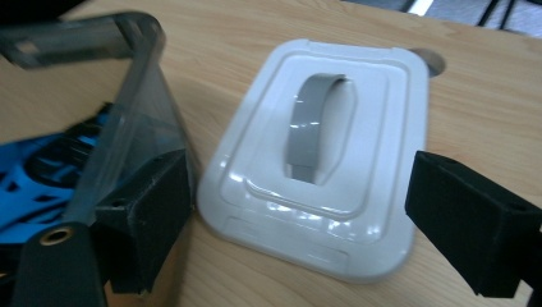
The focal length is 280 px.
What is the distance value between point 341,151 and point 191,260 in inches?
5.85

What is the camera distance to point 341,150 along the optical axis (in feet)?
0.77

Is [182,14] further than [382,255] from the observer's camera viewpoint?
Yes

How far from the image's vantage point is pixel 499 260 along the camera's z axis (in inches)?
2.61

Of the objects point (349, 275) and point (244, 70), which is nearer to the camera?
point (349, 275)

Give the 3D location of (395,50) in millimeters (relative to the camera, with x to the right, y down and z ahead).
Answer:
(132, -108, 292)

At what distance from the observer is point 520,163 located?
8.57 inches

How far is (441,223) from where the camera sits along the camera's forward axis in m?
0.08

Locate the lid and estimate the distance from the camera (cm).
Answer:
(364, 128), 24.6 cm

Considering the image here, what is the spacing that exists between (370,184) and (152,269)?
18.0 centimetres

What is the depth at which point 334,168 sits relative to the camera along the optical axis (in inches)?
8.96

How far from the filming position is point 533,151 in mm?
221

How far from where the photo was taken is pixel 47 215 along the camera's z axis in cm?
11.2

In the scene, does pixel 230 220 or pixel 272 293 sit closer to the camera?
pixel 272 293

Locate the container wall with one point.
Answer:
(137, 134)

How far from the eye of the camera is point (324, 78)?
0.24 metres

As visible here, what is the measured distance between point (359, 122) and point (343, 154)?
0.04 meters

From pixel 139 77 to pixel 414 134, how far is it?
0.695ft

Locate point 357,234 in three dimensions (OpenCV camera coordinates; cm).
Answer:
(6.2, 5.8, 19.7)
